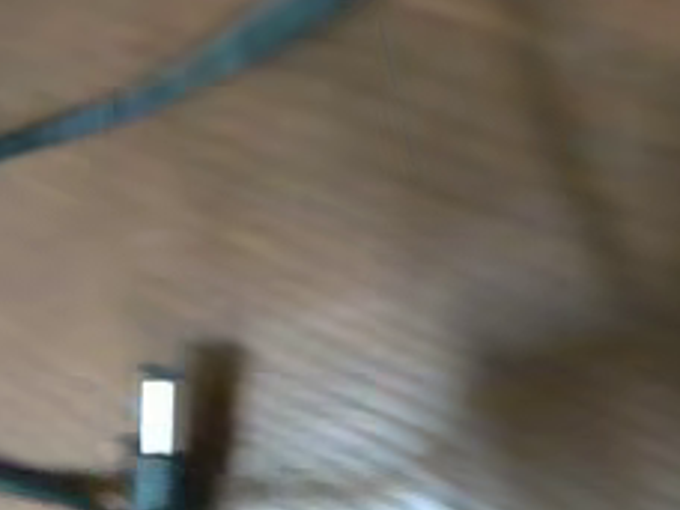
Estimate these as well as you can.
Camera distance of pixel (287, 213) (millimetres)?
163
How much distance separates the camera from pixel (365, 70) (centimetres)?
16
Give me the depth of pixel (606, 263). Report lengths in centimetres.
14
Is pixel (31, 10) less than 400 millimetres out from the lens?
yep
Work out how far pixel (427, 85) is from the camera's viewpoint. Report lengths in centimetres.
16
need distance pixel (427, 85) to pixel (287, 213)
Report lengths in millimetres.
31
